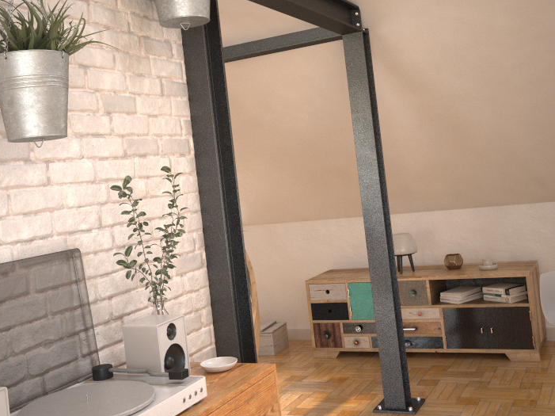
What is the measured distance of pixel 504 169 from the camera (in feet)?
17.4

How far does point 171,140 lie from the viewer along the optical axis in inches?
99.2

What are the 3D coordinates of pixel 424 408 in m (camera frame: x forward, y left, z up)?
(4.41, -0.90, -1.23)

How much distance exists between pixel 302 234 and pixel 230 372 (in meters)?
4.41

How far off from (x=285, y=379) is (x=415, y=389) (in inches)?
40.4

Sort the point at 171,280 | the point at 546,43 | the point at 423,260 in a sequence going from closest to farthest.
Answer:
1. the point at 171,280
2. the point at 546,43
3. the point at 423,260

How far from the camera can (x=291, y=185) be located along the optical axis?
6.01m

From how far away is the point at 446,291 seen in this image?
5.50 meters

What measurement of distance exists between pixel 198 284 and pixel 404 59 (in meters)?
2.58

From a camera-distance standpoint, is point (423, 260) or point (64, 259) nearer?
point (64, 259)

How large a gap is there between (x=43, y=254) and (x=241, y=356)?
3.63 ft

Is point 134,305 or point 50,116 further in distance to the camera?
point 134,305

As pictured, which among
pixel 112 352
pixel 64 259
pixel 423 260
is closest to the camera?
pixel 64 259

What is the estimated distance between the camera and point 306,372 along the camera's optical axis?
17.9ft

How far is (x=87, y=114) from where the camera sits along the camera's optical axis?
2.13 m

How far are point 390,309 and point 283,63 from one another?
180 centimetres

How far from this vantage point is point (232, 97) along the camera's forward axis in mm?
5204

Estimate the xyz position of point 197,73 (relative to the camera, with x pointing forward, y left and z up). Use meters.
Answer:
(2.62, 0.30, 0.51)

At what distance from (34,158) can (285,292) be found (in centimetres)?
482

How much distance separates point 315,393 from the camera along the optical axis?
494cm

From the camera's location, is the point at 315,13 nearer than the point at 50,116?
No

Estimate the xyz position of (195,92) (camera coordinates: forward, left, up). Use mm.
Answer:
(2626, 308, 437)

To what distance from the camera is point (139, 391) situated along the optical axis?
174 cm
